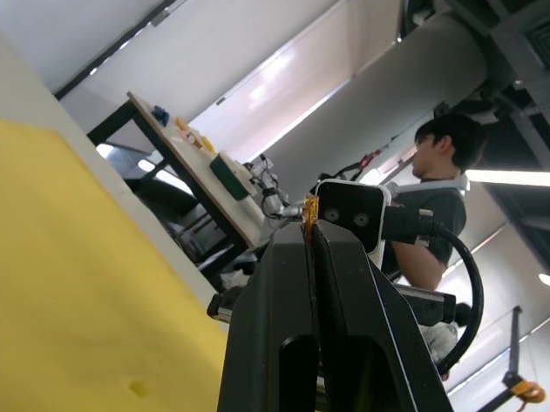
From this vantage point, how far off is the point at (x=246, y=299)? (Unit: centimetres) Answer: 6.9
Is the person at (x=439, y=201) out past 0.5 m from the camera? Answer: Yes
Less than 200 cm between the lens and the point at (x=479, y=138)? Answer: Yes
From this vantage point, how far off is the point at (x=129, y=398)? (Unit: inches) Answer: 11.1
